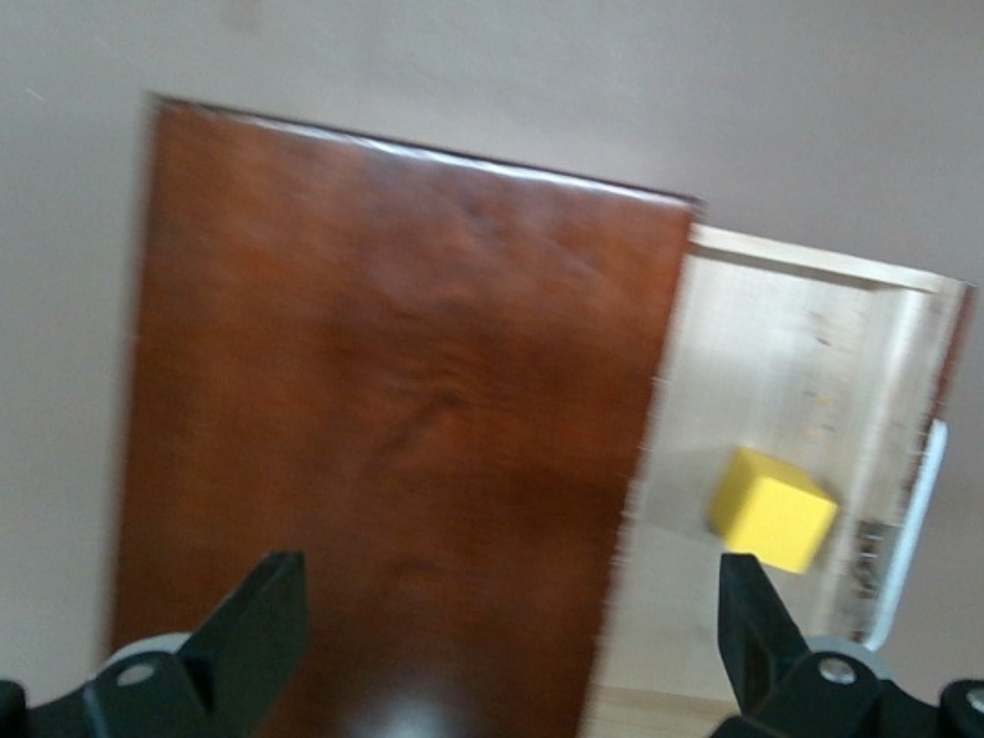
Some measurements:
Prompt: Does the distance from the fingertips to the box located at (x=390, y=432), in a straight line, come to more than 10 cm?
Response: Yes

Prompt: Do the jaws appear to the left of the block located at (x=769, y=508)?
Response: Yes

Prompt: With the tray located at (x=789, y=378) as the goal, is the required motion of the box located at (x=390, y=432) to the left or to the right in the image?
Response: Right

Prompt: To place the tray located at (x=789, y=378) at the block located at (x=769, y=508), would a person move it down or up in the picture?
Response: Down

